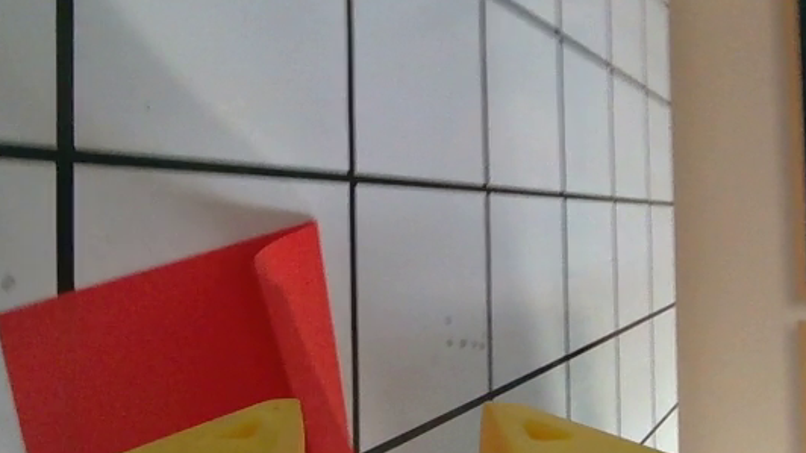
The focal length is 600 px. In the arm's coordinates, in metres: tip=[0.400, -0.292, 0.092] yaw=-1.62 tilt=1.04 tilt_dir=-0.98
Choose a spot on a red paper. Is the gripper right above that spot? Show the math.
Red paper: pixel (118, 364)
Where the gripper would land: (111, 372)
Offset right in the picture ≈ 0.002 m
Offset up in the picture ≈ 0.002 m
Picture right, in the arm's axes = (cos(yaw), sin(yaw)) = (cos(-1.62), sin(-1.62)) = (-0.049, -0.999)
Picture up, in the arm's axes = (-sin(yaw), cos(yaw)) = (0.999, -0.049)
Move = offset right × picture right + offset up × picture up = 0.002 × (-0.049, -0.999) + 0.002 × (0.999, -0.049) = (0.002, -0.002) m
Target = tip + move = (0.400, -0.292) + (0.002, -0.002) = (0.402, -0.294) m
Distance to move = √(0.002² + (-0.002)²) = 0.003 m
Lined up (within 0.02 m)? 0.003 < 0.02, so yes
